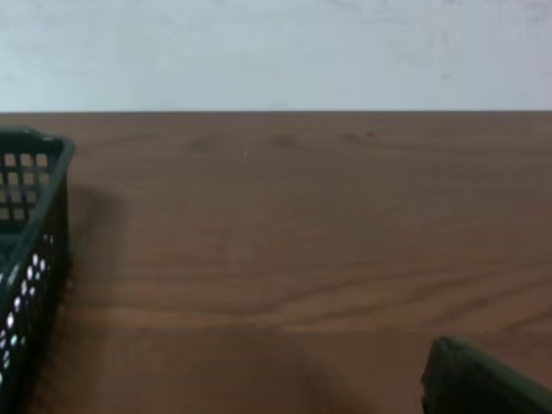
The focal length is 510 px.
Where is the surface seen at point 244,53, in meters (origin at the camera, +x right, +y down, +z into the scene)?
(-0.036, -0.172, 0.567)

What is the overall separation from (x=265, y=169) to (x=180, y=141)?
105mm

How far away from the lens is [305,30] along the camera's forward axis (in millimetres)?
565

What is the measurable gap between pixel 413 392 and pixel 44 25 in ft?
1.610

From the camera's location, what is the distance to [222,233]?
408 mm

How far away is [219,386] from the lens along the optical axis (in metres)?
0.289

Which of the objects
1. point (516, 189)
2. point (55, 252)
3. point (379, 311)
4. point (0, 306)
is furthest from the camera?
point (516, 189)

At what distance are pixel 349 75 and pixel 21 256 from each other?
1.494ft

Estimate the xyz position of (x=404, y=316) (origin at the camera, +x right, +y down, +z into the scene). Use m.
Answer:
(0.080, 0.070, 0.351)

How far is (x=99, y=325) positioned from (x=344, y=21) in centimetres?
42.1

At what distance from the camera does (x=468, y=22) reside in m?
0.593

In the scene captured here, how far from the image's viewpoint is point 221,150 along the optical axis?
1.729 ft

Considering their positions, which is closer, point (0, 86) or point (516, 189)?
point (516, 189)

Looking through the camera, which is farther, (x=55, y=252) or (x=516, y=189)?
(x=516, y=189)

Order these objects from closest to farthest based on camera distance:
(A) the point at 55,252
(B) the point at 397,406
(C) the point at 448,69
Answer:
(B) the point at 397,406 < (A) the point at 55,252 < (C) the point at 448,69

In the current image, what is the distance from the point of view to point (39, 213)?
282 mm

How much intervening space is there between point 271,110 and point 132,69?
17.2cm

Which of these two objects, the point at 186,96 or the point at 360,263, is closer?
the point at 360,263

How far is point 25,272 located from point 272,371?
0.151m

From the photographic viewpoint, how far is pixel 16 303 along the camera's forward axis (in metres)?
0.251

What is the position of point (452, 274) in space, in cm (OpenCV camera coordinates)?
(12.3, 4.7, 39.2)

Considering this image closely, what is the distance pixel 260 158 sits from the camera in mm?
516

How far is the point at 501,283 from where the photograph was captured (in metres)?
0.389
